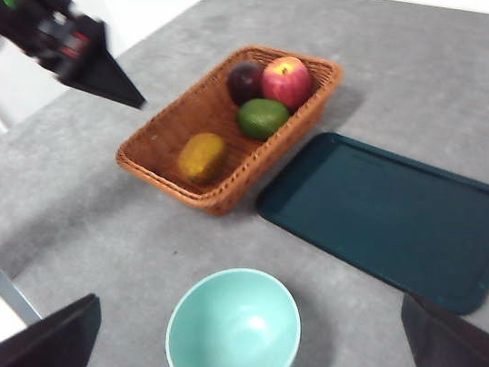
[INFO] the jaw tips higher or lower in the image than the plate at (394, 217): lower
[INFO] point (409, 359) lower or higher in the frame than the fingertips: lower
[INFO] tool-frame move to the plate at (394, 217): right 16 centimetres, down 10 centimetres, forward 32 centimetres
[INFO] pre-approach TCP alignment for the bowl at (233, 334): left 2 centimetres, down 20 centimetres
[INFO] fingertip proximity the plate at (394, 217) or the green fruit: the plate
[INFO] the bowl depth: 42 centimetres
